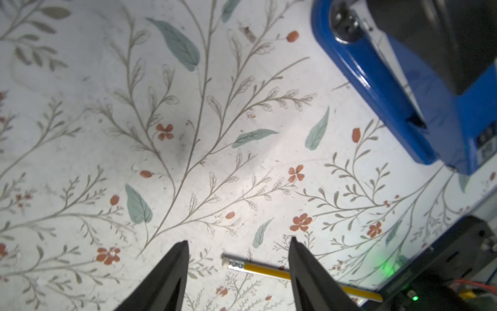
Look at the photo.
From the end effector fingertips to the yellow pencil near (x=266, y=270) it is 9.1 cm.
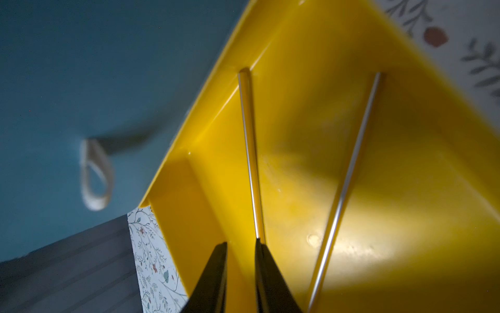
From the end effector fingertips to the yellow drawer near (x=406, y=203) it is 9.1 cm.
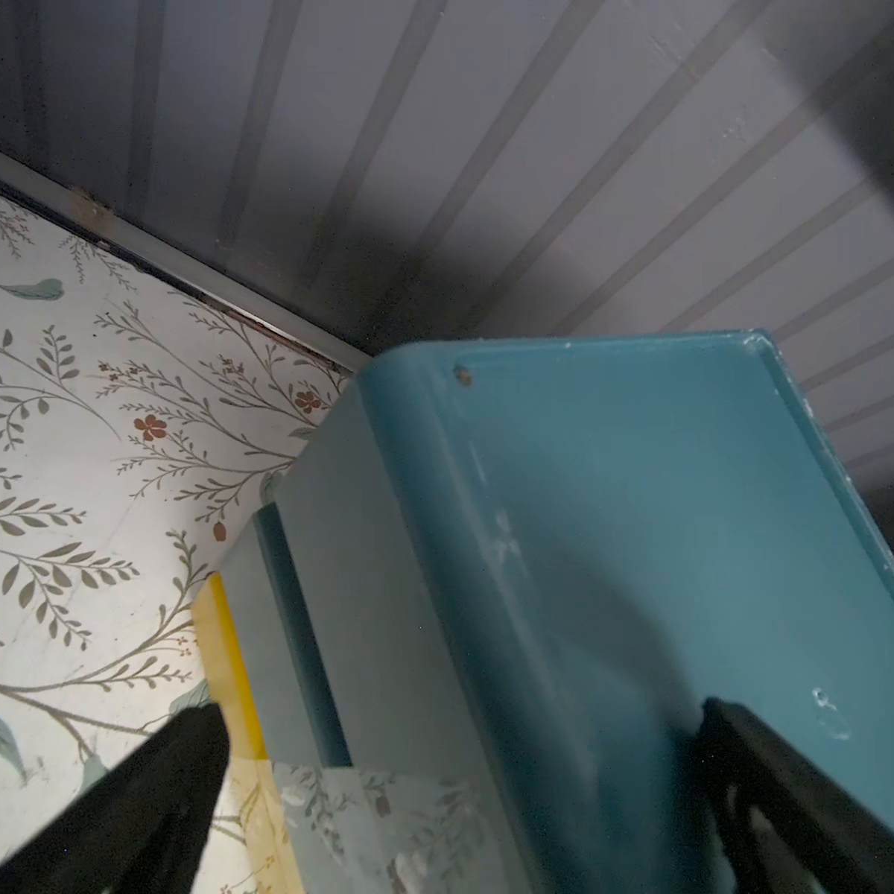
From the end effector fingertips to the box near (x=632, y=504) it is 5.6 cm.
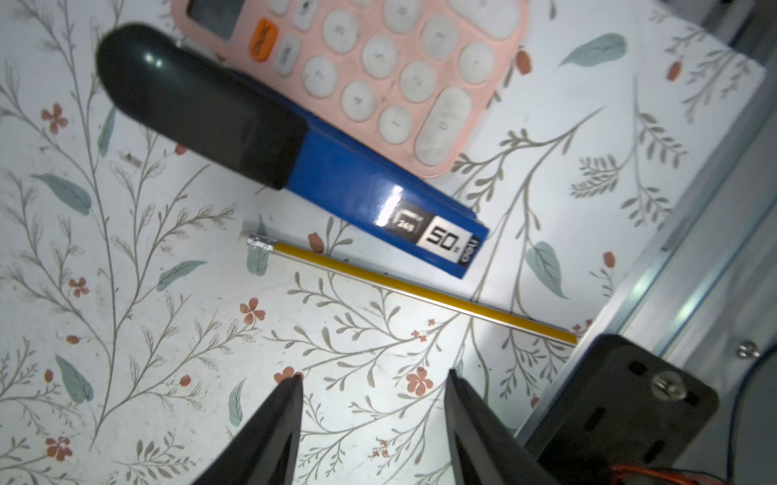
From the end effector fingertips to the silver ferrule near (x=262, y=243) it is 9.3 cm.
